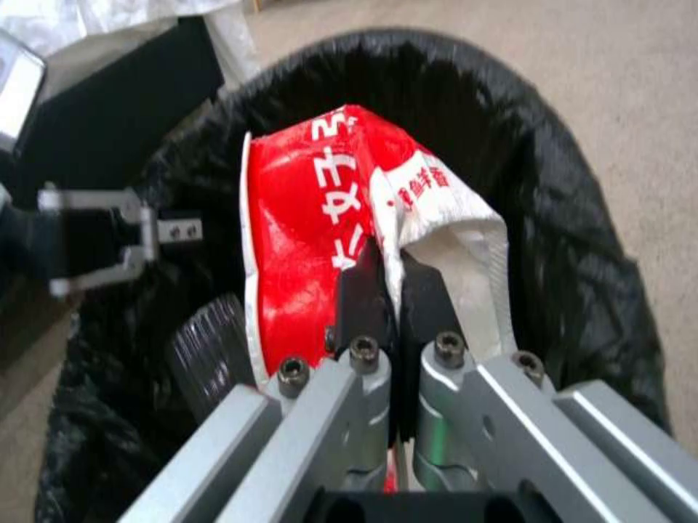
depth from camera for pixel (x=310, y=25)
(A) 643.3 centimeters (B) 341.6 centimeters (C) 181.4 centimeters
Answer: C
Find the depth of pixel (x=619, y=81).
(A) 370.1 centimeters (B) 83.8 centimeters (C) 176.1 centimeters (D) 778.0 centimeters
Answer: B
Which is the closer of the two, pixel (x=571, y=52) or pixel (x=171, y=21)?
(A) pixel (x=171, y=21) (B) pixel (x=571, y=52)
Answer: A
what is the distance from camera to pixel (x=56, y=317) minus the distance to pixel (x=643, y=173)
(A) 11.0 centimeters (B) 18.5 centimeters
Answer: B
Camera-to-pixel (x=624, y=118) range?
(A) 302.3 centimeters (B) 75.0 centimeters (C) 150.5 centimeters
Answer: B
